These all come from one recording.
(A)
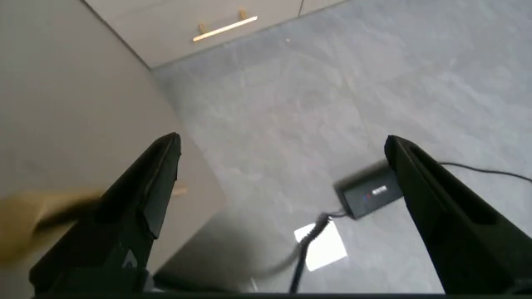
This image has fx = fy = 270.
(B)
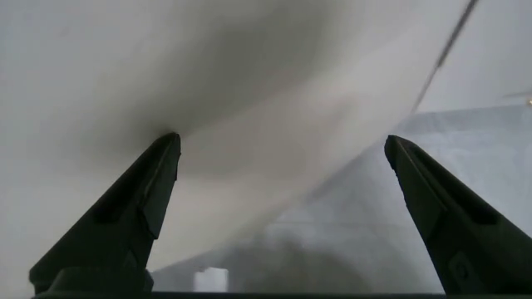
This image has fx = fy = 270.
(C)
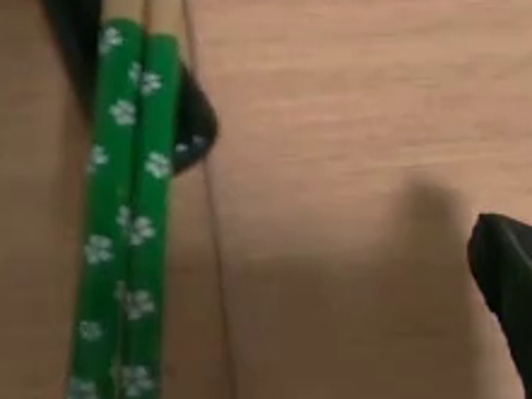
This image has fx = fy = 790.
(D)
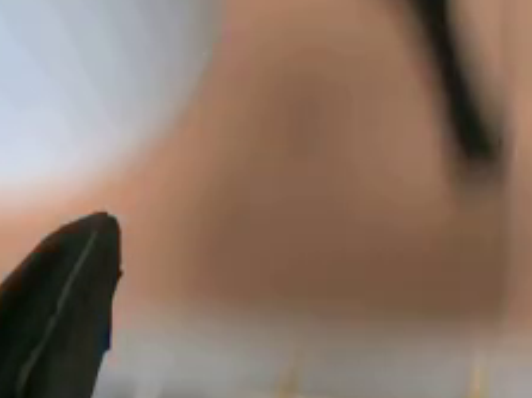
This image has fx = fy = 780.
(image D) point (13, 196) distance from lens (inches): 11.8
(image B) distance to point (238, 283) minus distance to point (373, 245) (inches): 4.4
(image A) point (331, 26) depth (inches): 32.5
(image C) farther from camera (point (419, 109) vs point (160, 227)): point (419, 109)
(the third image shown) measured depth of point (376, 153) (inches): 6.3
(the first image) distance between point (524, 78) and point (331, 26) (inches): 23.9
